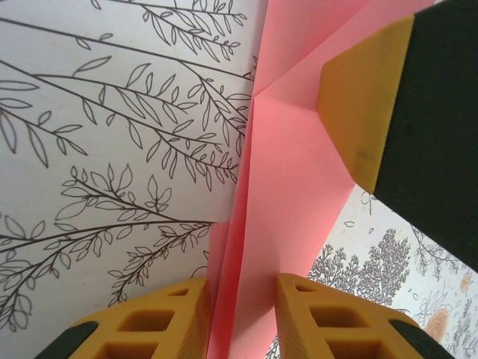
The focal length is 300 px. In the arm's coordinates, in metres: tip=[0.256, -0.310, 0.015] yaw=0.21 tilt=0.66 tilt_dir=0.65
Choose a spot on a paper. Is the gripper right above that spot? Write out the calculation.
Paper: at (301, 185)
Spot straight below the gripper: (235, 284)
Offset right in the picture: about 0.023 m
Offset up in the picture: about 0.031 m
Picture right, in the arm's axes = (cos(yaw), sin(yaw)) = (cos(0.21), sin(0.21)) = (0.978, 0.208)
Picture up, in the arm's axes = (-sin(yaw), cos(yaw)) = (-0.208, 0.978)
Move = offset right * picture right + offset up * picture up = 0.023 * (0.978, 0.208) + 0.031 * (-0.208, 0.978) = (0.016, 0.035) m
New position = tip + move = (0.256, -0.310) + (0.016, 0.035) = (0.272, -0.275) m
Length of the move = sqrt(0.016^2 + 0.035^2) = 0.038 m
Lined up (within 0.02 m)? 0.038 >= 0.02, so no
